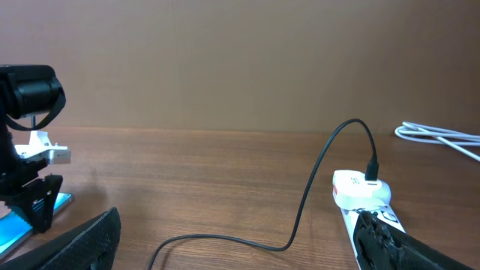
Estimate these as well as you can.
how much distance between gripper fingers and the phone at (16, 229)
39.9 cm

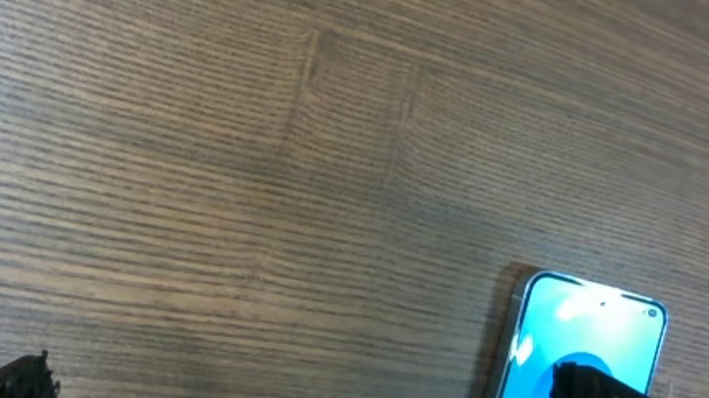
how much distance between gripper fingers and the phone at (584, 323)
14.7 cm

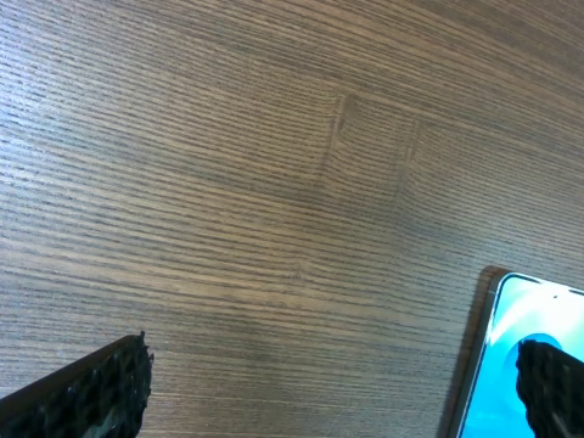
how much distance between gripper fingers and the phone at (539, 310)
14.6 cm

